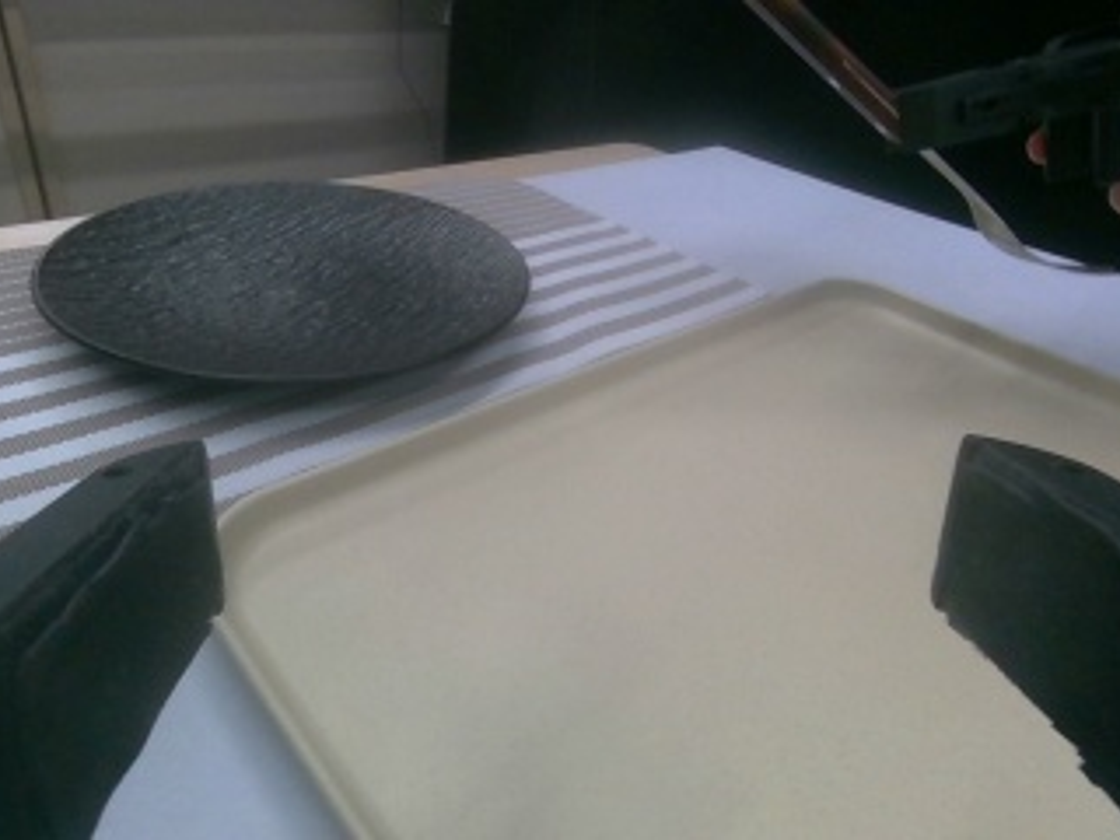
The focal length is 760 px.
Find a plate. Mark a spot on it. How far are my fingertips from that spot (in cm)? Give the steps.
Where the fingertips would meet: at (565, 470), depth ≈ 11.4 cm
Plate: at (274, 281), depth ≈ 35.5 cm
Ahead = object depth - fingertip depth = 35.5 - 11.4 = 24.1 cm
Right of the fingertips ≈ -11.6 cm
Down from the fingertips ≈ -7.3 cm
Straight-line distance = √(ahead² + right² + down²) = √(24.1² + (-11.6)² + (-7.3)²) = 27.7 cm
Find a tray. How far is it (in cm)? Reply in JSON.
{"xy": [586, 631], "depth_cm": 20.8}
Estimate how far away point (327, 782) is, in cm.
15.7
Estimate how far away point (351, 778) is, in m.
0.167
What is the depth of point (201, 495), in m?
0.085
